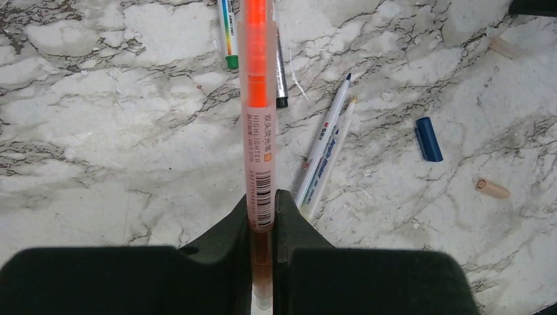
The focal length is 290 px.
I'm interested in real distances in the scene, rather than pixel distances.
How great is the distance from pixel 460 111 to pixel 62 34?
0.323 meters

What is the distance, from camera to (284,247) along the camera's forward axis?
77 millimetres

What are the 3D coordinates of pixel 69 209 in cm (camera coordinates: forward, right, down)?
(19.6, -14.7, 3.4)

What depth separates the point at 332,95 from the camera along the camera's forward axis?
0.765ft

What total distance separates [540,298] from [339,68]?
0.342 meters

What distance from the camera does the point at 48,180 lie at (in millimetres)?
192

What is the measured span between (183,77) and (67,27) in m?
0.078

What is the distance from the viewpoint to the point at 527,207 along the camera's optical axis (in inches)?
11.68

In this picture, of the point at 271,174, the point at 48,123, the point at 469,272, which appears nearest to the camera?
the point at 271,174

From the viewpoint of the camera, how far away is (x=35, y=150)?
0.188 meters

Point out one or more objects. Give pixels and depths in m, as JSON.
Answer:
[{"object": "blue cap", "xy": [428, 138], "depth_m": 0.249}, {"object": "orange pen", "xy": [256, 117], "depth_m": 0.079}]

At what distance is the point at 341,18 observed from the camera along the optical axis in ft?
0.749

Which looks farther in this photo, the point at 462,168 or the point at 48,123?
the point at 462,168

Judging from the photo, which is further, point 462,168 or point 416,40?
point 462,168

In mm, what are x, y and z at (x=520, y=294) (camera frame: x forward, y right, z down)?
(307, 260, 146)

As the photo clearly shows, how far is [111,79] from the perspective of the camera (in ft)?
0.637

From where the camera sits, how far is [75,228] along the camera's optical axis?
0.651ft

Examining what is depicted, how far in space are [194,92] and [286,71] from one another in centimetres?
7.2
